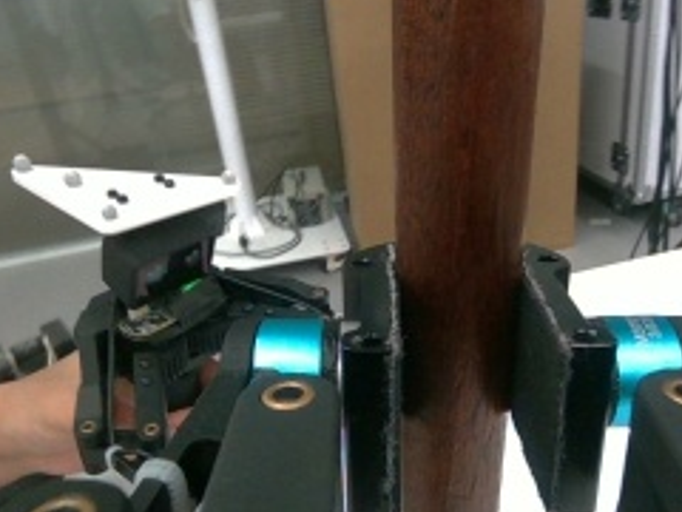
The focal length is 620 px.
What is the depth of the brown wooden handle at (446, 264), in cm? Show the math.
Actual span ≈ 1.8 cm
Edges: (396, 264), (518, 264)
Span in the image = 518 - 396 = 122 px
Depth = focal length × actual span / span in the image = 620 × 1.8 / 122 = 9.1 cm
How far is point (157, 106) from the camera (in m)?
2.571
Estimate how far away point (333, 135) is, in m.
2.732
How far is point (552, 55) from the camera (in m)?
1.830
